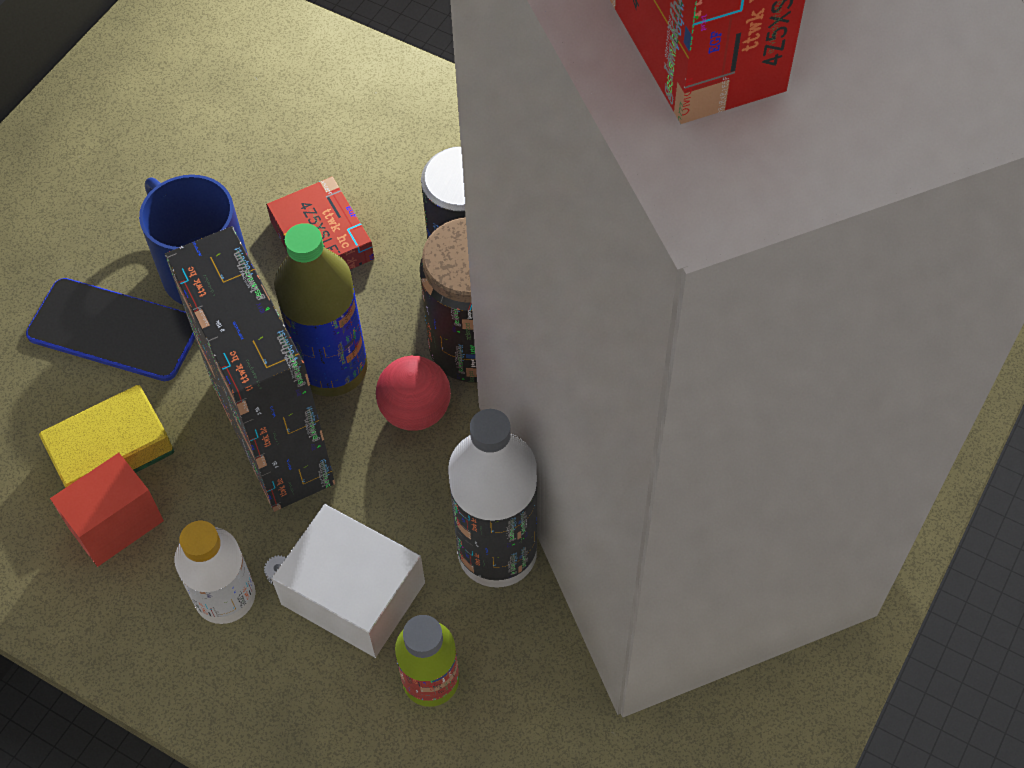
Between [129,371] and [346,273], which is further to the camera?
[129,371]

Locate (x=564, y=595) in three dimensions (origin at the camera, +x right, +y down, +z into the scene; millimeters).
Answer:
(44, 179, 1280)

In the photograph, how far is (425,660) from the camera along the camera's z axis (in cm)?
116.5

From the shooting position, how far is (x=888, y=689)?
123.6cm

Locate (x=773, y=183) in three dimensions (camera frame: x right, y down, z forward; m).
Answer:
(0.123, -0.095, 0.715)

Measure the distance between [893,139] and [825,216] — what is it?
0.06 metres

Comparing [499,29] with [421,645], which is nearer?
[499,29]

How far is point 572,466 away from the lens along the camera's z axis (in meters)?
1.07

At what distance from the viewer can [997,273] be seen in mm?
814

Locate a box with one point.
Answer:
[253,366]

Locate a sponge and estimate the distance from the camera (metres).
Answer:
(108, 436), 1.330 metres

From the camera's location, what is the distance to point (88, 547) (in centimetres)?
127.2

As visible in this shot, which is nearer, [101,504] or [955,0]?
[955,0]

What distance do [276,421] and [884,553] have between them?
1.588 ft

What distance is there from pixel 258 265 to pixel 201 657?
0.40 meters

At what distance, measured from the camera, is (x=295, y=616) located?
1277 millimetres

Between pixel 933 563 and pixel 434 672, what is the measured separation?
442 mm

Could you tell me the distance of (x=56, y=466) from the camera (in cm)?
131.6

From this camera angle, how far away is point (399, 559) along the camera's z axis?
4.069 ft
